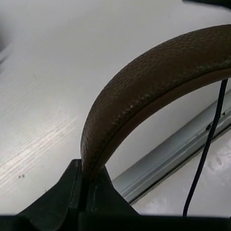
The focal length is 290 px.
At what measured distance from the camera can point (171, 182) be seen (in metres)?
0.404

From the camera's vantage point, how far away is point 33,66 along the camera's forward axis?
1.328 ft

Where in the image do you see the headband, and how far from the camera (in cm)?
[181,68], 9.4 cm

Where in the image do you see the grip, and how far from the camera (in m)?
(81,177), 0.114 m

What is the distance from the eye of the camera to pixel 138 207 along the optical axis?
1.306 feet

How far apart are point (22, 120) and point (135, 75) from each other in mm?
327

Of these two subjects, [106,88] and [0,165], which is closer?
[106,88]

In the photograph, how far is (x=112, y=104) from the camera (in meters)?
0.103

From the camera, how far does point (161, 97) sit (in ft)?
0.314

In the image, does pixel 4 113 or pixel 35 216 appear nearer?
pixel 35 216

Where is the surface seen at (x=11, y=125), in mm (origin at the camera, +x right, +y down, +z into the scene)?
(-146, 14, 397)

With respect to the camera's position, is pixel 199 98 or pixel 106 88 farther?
pixel 199 98

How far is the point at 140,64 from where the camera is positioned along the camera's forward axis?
10.5cm

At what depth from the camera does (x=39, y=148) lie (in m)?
0.398

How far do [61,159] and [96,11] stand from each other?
215mm

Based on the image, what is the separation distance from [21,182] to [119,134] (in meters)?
0.332

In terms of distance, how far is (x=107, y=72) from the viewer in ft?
1.349

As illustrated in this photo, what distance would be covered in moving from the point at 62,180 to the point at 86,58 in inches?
12.59

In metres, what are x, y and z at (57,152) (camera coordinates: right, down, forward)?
(-0.082, 0.052, 0.399)
